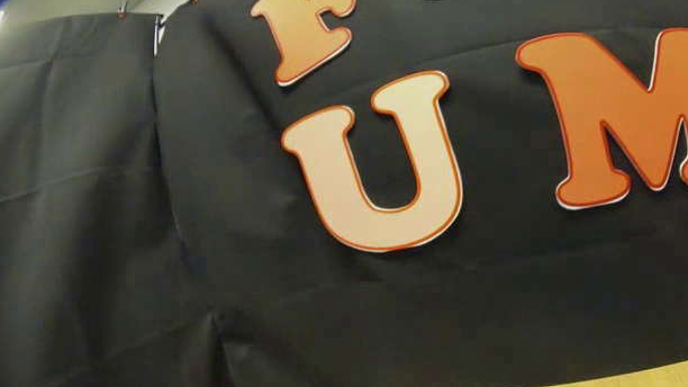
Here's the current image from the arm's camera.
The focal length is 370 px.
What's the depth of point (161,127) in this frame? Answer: About 0.819 metres
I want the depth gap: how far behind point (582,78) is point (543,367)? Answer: About 0.076 metres
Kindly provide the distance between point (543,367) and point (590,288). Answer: About 0.204 metres
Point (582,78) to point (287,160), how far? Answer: About 0.568 metres
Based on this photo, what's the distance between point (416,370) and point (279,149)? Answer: About 0.597 metres
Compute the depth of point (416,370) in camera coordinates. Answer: About 0.643 metres
